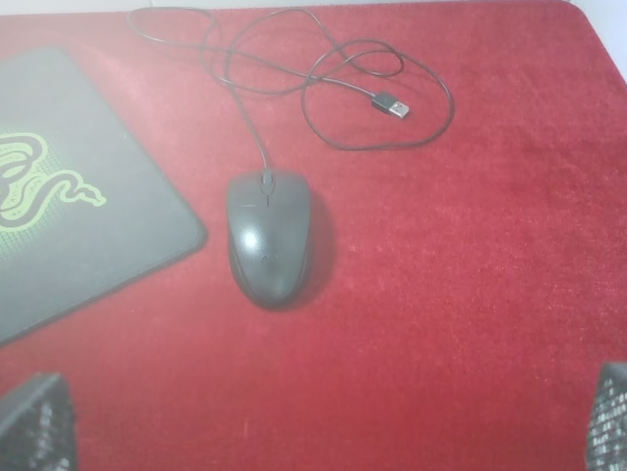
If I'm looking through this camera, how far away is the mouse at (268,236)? 383 mm
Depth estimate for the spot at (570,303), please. 396 mm
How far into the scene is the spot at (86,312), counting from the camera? 378 mm
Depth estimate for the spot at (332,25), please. 621 mm
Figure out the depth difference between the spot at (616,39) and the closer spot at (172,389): 242 mm
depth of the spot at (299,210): 402 mm
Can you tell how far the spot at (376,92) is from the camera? 545 mm
